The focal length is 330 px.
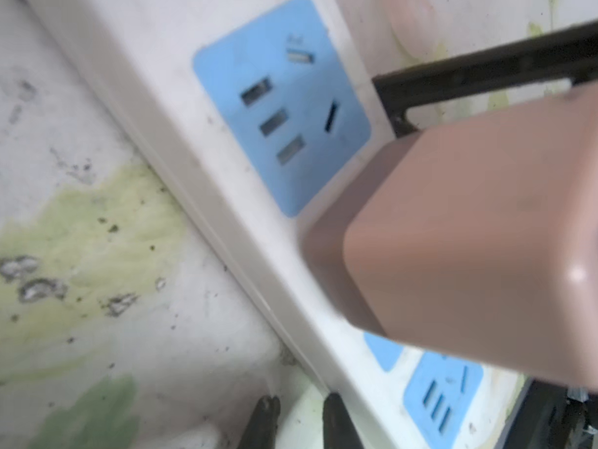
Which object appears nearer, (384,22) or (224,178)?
(224,178)

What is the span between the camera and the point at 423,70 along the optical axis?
3.56 inches

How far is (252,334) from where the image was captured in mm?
96

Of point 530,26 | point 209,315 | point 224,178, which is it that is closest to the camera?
point 224,178

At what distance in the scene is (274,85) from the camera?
6.7cm

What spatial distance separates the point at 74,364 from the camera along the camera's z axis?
71 millimetres

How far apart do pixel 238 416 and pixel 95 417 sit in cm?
3.6

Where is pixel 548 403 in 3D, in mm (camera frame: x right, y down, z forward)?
(153, 103, 202)

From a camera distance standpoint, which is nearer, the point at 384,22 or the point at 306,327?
the point at 306,327

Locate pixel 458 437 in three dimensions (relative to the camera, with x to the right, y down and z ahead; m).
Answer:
(0.051, 0.063, 0.104)

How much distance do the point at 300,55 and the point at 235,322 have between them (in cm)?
6.6

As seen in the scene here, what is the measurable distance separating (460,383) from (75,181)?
11.9cm

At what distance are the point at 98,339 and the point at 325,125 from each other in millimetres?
68

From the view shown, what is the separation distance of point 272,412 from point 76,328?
0.050 meters

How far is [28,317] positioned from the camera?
67 millimetres

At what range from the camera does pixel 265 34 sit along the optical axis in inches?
2.60

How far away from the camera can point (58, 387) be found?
0.070 metres

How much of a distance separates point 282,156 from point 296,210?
0.011m

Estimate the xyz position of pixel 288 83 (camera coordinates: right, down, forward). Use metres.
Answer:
(-0.002, -0.027, 0.069)

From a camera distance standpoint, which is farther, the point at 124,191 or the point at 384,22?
the point at 384,22

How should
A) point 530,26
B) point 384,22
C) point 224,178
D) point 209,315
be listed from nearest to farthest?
point 224,178, point 209,315, point 384,22, point 530,26

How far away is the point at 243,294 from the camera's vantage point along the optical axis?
0.094 meters

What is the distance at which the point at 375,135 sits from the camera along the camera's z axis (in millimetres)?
84
